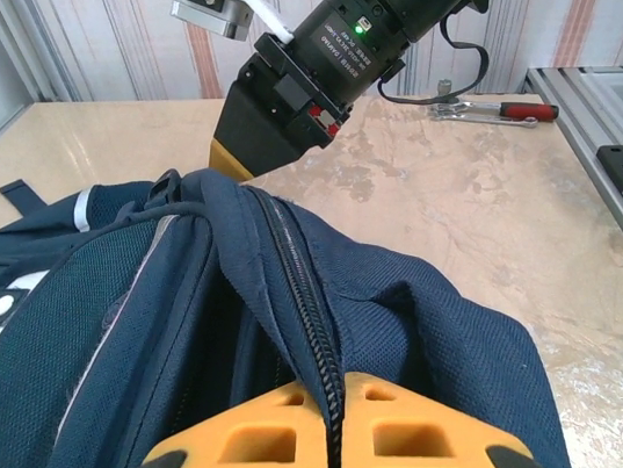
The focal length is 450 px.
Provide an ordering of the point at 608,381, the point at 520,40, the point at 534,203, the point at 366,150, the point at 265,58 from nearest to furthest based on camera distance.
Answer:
1. the point at 265,58
2. the point at 608,381
3. the point at 534,203
4. the point at 366,150
5. the point at 520,40

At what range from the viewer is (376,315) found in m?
0.10

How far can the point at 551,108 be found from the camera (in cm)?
53.2

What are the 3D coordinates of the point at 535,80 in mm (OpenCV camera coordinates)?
(316, -216, 621)

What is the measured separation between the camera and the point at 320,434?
0.07 m

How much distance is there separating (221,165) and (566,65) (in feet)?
1.92

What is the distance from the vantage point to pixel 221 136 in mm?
284

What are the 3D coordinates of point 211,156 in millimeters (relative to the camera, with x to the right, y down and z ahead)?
(-65, -50, 296)

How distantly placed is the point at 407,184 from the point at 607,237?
7.52 inches

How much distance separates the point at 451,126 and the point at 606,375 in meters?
0.34

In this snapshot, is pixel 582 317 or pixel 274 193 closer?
pixel 582 317

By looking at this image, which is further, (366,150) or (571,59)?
(571,59)

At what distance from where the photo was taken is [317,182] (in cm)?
48.2

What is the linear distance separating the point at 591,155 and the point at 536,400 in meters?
0.49

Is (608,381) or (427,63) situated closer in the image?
(608,381)

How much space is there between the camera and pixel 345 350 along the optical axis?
3.39 inches

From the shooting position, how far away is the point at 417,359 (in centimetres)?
9.8

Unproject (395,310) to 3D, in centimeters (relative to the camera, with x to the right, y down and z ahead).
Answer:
(1.9, 1.7, 10.2)

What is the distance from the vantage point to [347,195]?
1.517 feet

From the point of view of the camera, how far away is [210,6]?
0.27 metres

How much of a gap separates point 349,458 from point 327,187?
420mm

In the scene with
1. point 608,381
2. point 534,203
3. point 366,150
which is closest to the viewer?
point 608,381

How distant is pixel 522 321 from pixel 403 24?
0.23 m
